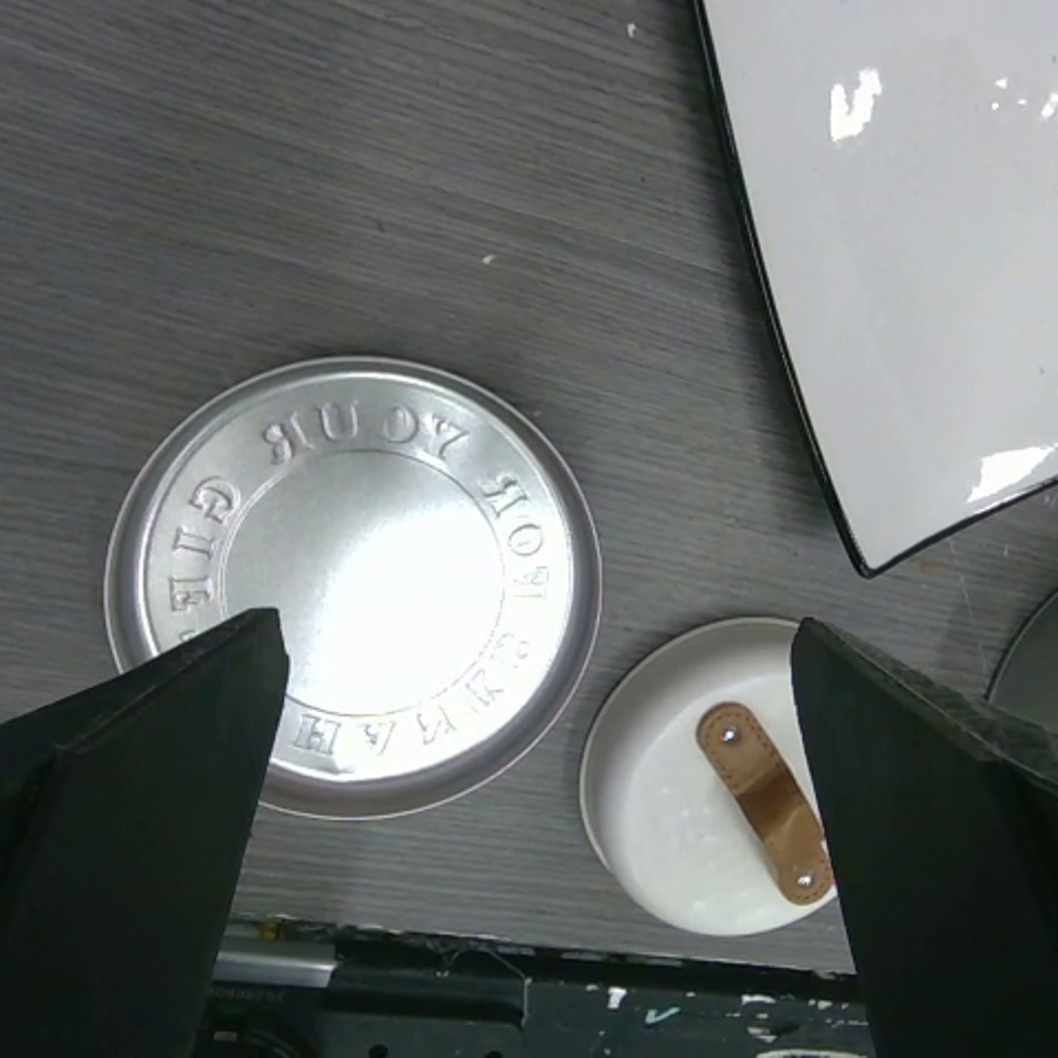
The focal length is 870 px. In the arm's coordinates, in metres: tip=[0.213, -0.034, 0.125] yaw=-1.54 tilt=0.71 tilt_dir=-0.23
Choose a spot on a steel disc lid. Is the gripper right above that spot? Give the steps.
Steel disc lid: at (369, 497)
Spot straight below the gripper: (457, 514)
Gap right in the image ≈ -0.026 m
Gap up in the image ≈ 0.006 m
Image right, in the arm's axes = (cos(yaw), sin(yaw)) = (cos(-1.54), sin(-1.54)) = (0.031, -1.000)
Image up, in the arm's axes = (-sin(yaw), cos(yaw)) = (1.000, 0.031)
Move = gap right × image right + gap up × image up = -0.026 × (0.031, -1.000) + 0.006 × (1.000, 0.031) = (0.005, 0.026) m
New position = tip + move = (0.213, -0.034) + (0.005, 0.026) = (0.218, -0.008) m
Length of the move = √(0.005² + 0.026²) = 0.026 m
Lined up (within 0.02 m)? 0.026 ≥ 0.02, so no
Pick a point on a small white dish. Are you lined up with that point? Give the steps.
Small white dish: at (664, 825)
Spot straight below the gripper: (457, 514)
Gap right in the image ≈ 0.061 m
Gap up in the image ≈ -0.096 m
Image right, in the arm's axes = (cos(yaw), sin(yaw)) = (cos(-1.54), sin(-1.54)) = (0.031, -1.000)
Image up, in the arm's axes = (-sin(yaw), cos(yaw)) = (1.000, 0.031)
Move = gap right × image right + gap up × image up = 0.061 × (0.031, -1.000) + (-0.096) × (1.000, 0.031) = (-0.094, -0.064) m
New position = tip + move = (0.213, -0.034) + (-0.094, -0.064) = (0.119, -0.098) m
Length of the move = √((-0.094)² + (-0.064)²) = 0.114 m
Lined up (within 0.02 m)? 0.114 ≥ 0.02, so no
